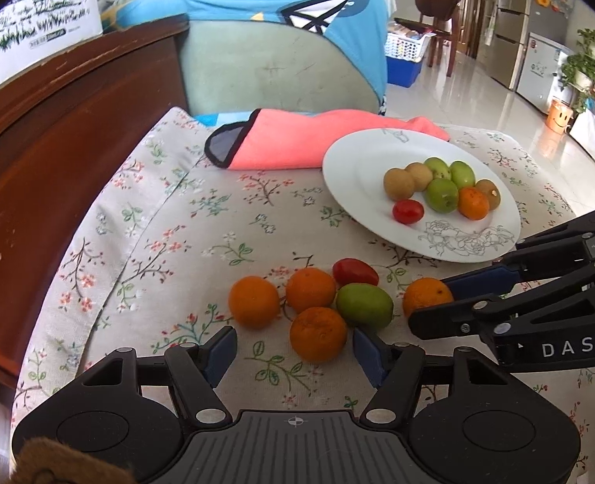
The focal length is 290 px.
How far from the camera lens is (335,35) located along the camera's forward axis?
33.4 centimetres

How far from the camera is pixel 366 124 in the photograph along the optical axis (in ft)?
1.078

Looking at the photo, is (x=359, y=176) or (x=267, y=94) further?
(x=267, y=94)

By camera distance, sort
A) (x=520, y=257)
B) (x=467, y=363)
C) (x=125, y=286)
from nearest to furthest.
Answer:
1. (x=467, y=363)
2. (x=520, y=257)
3. (x=125, y=286)

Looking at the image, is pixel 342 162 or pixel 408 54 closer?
pixel 342 162

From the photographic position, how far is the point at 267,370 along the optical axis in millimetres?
155

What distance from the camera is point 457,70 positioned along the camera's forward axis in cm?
227.0

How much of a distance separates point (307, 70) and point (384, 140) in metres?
0.178

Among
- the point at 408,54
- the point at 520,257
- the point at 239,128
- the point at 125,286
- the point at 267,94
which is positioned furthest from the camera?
the point at 408,54

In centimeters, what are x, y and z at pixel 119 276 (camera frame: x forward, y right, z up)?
(20.4, -14.5, -2.6)

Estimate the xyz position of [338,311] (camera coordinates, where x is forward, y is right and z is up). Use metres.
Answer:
(0.167, 0.024, -0.041)

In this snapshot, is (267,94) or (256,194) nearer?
(256,194)

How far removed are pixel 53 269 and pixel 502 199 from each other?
0.428 meters

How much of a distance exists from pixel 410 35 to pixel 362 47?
1438 mm

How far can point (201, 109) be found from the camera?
43.5 centimetres

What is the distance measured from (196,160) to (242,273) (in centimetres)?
19.1

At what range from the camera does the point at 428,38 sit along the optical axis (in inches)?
51.05

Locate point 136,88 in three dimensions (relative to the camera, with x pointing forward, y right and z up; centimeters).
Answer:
(27.0, -18.9, 18.5)

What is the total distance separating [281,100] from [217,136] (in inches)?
5.77

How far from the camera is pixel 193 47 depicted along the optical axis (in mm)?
358

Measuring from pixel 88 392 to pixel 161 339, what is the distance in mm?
119

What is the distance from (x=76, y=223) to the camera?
20.6 centimetres

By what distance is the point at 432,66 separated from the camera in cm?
213.4
